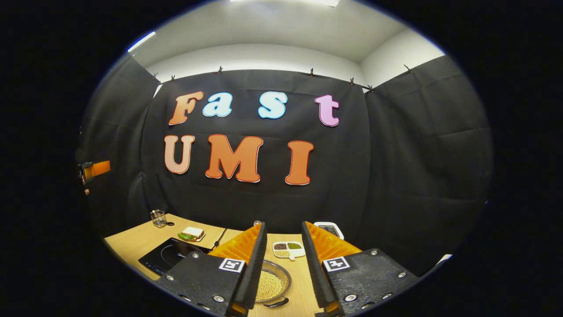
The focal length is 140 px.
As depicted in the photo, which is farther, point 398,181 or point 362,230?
point 362,230

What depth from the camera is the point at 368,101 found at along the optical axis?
3.326 feet

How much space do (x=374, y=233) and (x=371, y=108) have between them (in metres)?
1.142

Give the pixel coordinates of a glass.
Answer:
[158,218]

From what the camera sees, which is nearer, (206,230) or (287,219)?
(206,230)

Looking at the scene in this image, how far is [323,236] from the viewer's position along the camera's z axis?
0.095 m

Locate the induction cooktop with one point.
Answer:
[169, 255]

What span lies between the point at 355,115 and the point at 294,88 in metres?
0.546

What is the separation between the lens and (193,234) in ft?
1.679

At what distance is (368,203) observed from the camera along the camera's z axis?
2.858ft

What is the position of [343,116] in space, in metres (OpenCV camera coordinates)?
(0.469, -0.396, 0.956)

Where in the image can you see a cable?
[217, 242]

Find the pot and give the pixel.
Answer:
[272,284]

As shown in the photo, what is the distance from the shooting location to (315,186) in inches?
34.93

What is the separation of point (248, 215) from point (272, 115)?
2.434ft

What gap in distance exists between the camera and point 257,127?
0.845m

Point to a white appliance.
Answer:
[327, 228]

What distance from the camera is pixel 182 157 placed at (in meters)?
0.771

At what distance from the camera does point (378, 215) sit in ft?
2.428

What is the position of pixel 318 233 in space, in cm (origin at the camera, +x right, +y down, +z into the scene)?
(3.1, 6.8, 10.2)

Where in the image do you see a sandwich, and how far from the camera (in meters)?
(191, 233), 0.521 meters

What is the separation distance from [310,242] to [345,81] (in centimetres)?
141.6
